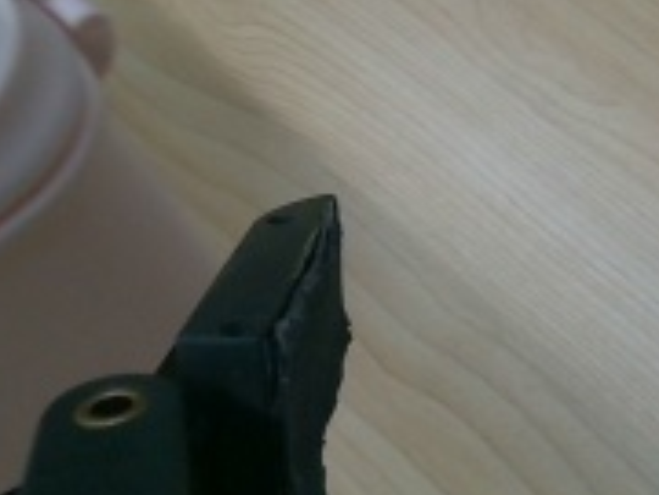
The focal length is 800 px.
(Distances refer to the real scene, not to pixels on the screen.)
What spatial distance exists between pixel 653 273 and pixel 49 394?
17.5 cm

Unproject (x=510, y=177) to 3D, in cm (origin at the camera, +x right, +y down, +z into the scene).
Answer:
(6.4, -2.4, 27.2)

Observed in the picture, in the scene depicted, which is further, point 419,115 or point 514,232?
point 419,115

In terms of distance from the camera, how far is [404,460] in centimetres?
23.8

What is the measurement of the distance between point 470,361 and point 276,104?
0.418 feet

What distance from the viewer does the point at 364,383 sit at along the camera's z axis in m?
0.251

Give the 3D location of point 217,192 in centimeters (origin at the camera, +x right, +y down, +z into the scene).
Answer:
(-3.9, -2.0, 29.6)

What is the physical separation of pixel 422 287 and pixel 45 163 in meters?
0.141

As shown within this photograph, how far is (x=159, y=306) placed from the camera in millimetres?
205

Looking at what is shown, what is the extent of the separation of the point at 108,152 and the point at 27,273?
1.09 inches

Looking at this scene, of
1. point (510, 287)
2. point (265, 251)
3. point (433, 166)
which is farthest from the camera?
point (433, 166)

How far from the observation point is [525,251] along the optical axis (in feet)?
0.846

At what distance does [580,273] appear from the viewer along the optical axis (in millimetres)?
250

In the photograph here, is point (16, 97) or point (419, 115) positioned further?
point (419, 115)

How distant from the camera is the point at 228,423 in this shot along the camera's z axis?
7.4cm

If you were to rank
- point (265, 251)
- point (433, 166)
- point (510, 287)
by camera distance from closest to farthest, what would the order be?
point (265, 251), point (510, 287), point (433, 166)

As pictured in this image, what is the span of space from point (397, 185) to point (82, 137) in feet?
0.476

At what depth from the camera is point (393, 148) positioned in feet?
0.945

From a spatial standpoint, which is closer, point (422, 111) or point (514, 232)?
point (514, 232)

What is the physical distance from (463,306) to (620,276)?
0.052 metres

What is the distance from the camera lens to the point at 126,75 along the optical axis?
333mm

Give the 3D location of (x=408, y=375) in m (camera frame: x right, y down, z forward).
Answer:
(0.025, 0.040, 0.249)

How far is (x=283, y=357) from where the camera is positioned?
7.3cm
